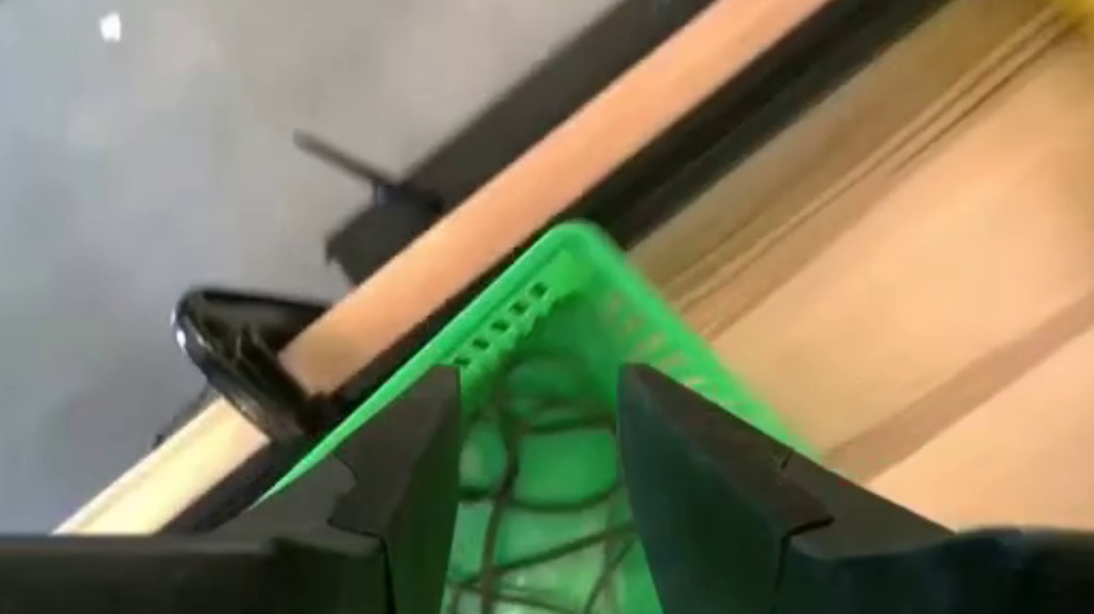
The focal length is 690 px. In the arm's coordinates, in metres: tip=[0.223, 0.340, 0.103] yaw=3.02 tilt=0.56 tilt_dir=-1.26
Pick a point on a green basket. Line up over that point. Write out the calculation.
Green basket: pixel (568, 318)
Going straight down, the gripper lands at: (608, 392)
Error right in the image ≈ -0.011 m
Error up in the image ≈ 0.023 m
Image right, in the arm's axes = (cos(yaw), sin(yaw)) = (cos(3.02), sin(3.02)) = (-0.993, 0.121)
Image up, in the arm's axes = (-sin(yaw), cos(yaw)) = (-0.121, -0.993)
Move = error right × image right + error up × image up = -0.011 × (-0.993, 0.121) + 0.023 × (-0.121, -0.993) = (0.008, -0.024) m
Goal = tip + move = (0.223, 0.340) + (0.008, -0.024) = (0.231, 0.316) m
Distance to move = √(0.008² + (-0.024)²) = 0.025 m
Lined up before moving (within 0.02 m)? 0.025 ≥ 0.02, so no
